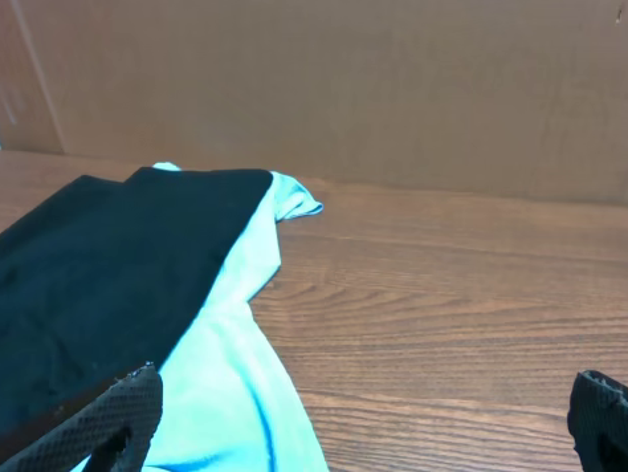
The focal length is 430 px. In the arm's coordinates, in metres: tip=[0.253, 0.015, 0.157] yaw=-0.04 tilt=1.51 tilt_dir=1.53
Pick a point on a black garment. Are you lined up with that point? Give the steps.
Black garment: pixel (73, 298)
Spot straight below the gripper: below the picture
Gap right in the picture ~ -0.208 m
Gap up in the picture ~ 0.189 m
Picture right, in the arm's axes = (cos(yaw), sin(yaw)) = (cos(-0.04), sin(-0.04)) = (0.999, -0.040)
Picture up, in the arm's axes = (-sin(yaw), cos(yaw)) = (0.040, 0.999)
Move = gap right * picture right + gap up * picture up = -0.208 * (0.999, -0.040) + 0.189 * (0.040, 0.999) = (-0.200, 0.197) m
Target = tip + move = (0.253, 0.015) + (-0.200, 0.197) = (0.053, 0.212) m
Length of the move = sqrt((-0.200)**2 + 0.197**2) = 0.281 m
Lined up (within 0.02 m)? 0.281 >= 0.02, so no
